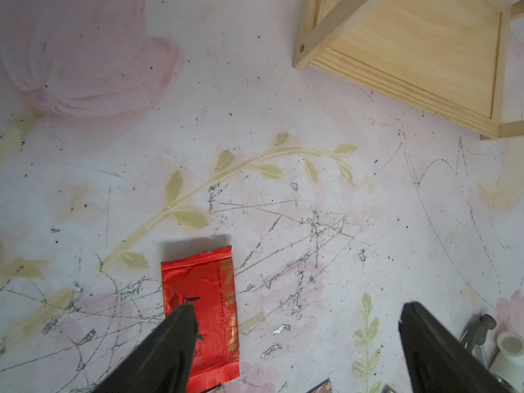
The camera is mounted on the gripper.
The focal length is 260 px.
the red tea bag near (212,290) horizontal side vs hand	left
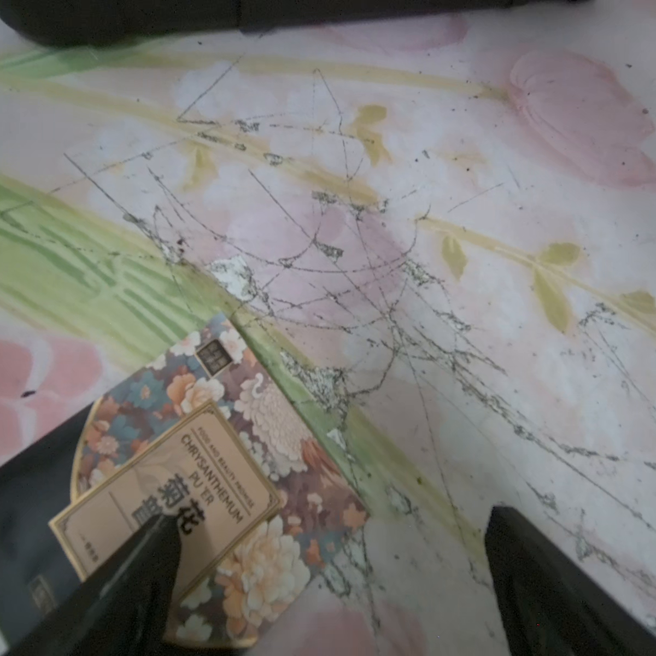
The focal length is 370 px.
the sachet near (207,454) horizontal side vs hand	left
